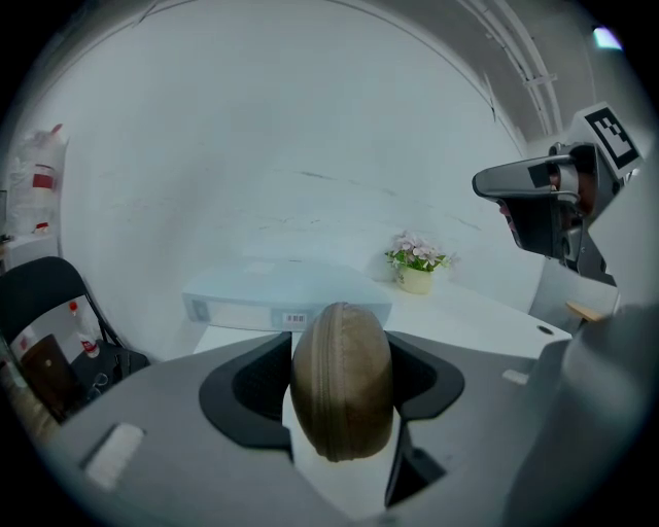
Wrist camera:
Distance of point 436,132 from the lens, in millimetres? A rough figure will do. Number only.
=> 468
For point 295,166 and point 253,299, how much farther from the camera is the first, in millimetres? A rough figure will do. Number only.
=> 176
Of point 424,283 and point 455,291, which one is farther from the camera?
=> point 455,291
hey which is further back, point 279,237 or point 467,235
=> point 467,235
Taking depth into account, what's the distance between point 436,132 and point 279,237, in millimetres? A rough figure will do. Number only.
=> 761
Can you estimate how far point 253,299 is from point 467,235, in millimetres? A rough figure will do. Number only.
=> 959
